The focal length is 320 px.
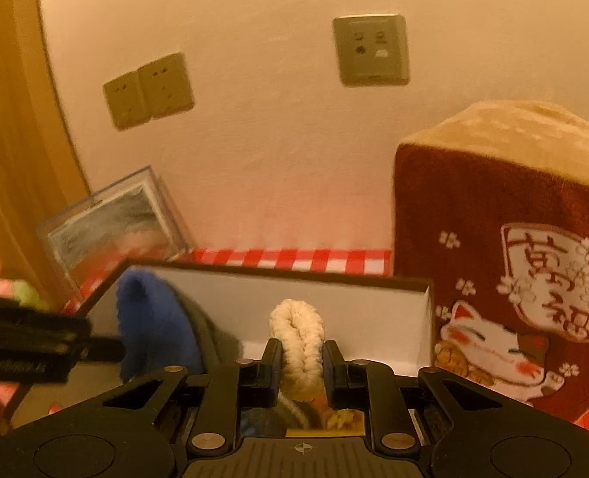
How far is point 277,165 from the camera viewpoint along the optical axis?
45.6cm

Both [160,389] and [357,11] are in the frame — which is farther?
[357,11]

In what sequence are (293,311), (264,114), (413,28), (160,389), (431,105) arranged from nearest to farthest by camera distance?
1. (160,389)
2. (293,311)
3. (413,28)
4. (431,105)
5. (264,114)

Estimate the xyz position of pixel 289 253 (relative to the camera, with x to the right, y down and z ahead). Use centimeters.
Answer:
(-0.8, 2.3, 50.8)

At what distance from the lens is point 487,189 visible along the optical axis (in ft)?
0.58

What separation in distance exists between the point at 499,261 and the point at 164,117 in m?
0.48

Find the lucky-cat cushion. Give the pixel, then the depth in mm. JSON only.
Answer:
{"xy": [529, 274], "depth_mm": 176}

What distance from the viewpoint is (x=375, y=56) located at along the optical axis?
13.28 inches

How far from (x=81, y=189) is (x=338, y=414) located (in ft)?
2.01

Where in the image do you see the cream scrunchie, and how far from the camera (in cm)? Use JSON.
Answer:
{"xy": [299, 343], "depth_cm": 13.4}

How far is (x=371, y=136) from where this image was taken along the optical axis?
1.306 feet

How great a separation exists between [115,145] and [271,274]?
416 millimetres

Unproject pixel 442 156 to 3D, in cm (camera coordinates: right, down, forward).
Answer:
(9.6, -5.6, 19.3)

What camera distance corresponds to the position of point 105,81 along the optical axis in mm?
431

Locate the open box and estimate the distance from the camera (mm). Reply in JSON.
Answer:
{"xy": [338, 285], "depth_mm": 271}

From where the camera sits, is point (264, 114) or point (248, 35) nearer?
point (248, 35)

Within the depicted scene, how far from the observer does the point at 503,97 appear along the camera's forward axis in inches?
12.41

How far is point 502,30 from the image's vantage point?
0.27 m

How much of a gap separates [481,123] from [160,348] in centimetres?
36.3

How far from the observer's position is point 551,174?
0.460ft
